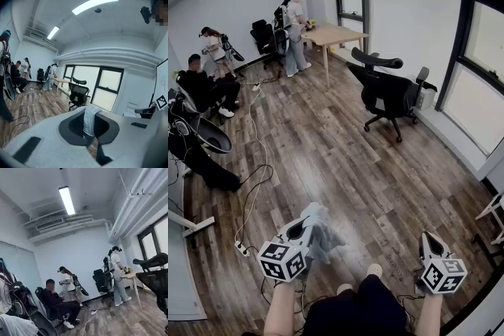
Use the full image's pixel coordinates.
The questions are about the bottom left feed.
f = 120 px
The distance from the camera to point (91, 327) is 212.6 cm.
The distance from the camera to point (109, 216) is 451.6 cm.
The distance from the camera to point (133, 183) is 233.6 cm.
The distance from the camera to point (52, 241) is 472.6 cm.
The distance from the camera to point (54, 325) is 277.5 cm.
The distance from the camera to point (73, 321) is 256.3 cm.
